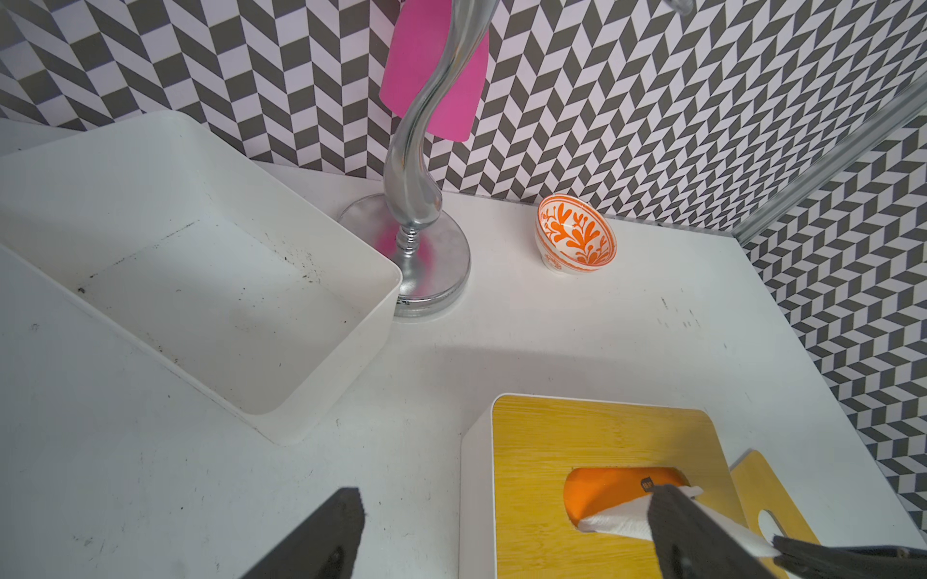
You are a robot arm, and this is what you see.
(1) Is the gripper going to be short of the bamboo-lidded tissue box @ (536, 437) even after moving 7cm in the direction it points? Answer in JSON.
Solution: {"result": true}
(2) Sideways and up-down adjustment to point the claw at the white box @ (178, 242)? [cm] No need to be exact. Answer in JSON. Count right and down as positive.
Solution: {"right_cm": -29, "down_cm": -1}
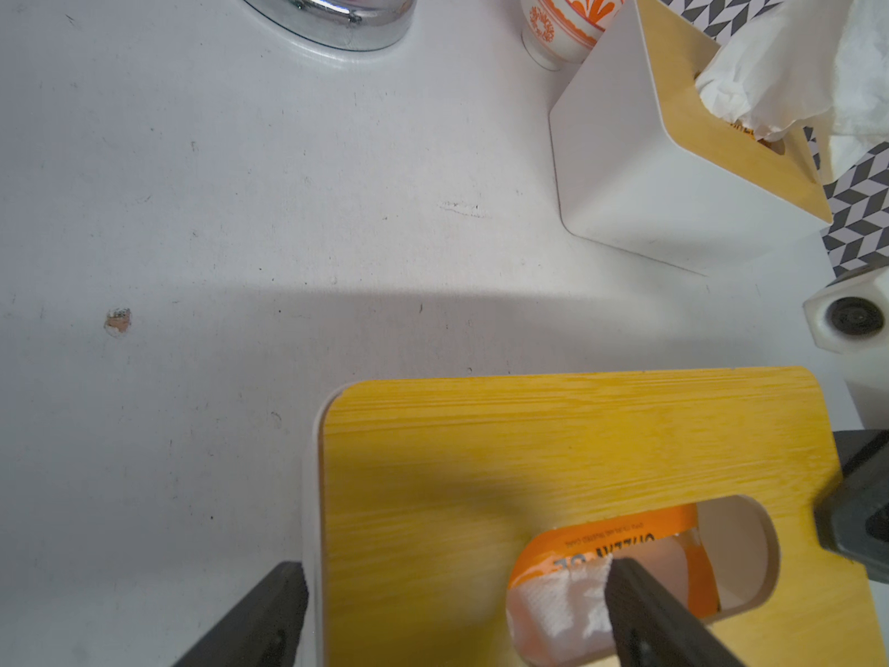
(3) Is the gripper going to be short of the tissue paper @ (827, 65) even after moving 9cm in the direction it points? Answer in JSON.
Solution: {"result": true}
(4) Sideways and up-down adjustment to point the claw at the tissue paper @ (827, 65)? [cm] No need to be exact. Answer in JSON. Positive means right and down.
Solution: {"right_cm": 23, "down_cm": -14}
